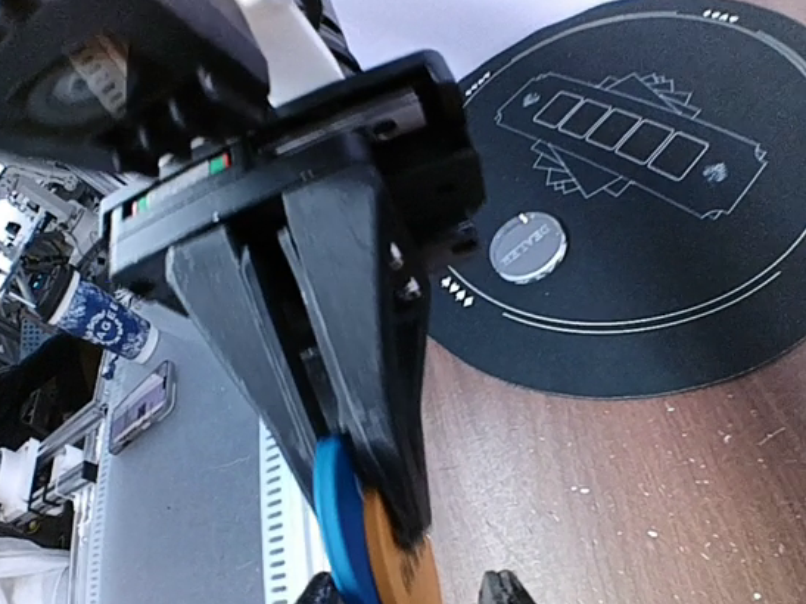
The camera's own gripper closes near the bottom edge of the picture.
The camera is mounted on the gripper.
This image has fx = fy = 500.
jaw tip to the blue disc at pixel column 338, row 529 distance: 2 centimeters
